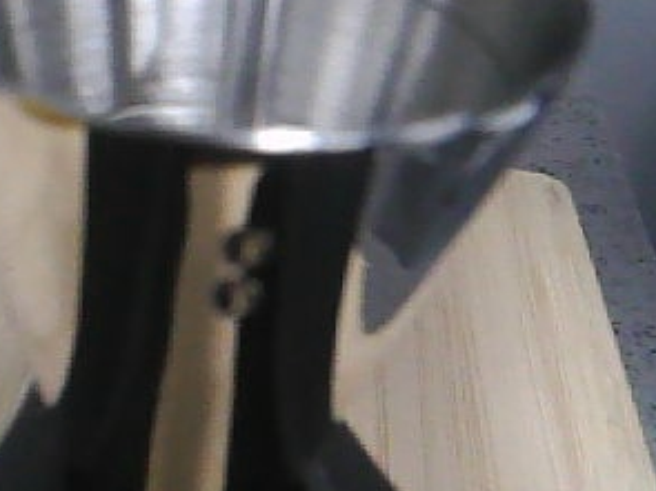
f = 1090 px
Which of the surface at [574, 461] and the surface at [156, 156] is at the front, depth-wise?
The closer one is the surface at [156, 156].
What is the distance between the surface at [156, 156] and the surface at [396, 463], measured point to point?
18.8 centimeters
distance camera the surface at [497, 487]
Looks like 24.6 centimeters.
